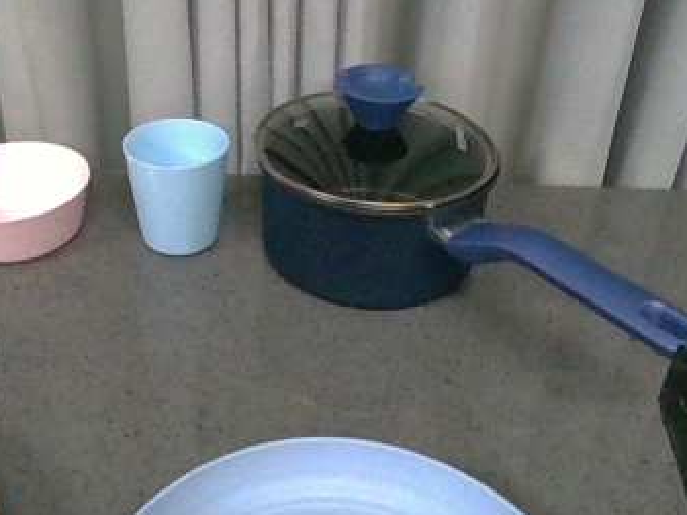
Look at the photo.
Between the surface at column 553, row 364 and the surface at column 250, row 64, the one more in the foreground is the surface at column 553, row 364.
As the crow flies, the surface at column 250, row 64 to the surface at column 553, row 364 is 12.6 inches.
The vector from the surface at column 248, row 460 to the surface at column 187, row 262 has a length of 8.8 inches.
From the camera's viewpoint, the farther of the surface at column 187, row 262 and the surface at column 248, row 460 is the surface at column 187, row 262.
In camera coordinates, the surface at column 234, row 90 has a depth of 26.0 inches.
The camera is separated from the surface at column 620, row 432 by 19.3 inches.
